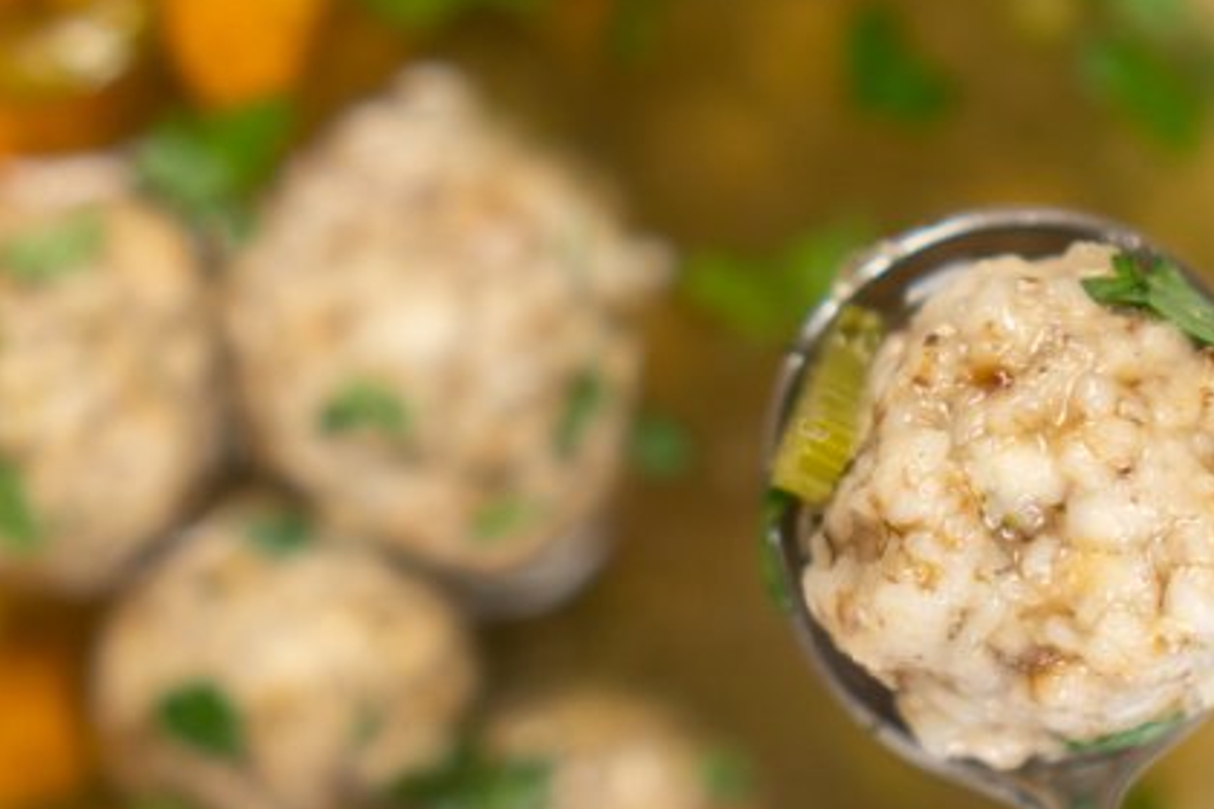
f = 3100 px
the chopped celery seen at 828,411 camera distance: 8.9 inches
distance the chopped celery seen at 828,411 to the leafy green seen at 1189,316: 1.1 inches
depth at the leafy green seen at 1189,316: 8.5 inches
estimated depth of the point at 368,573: 11.6 inches
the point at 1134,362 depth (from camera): 8.4 inches
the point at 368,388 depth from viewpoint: 11.0 inches
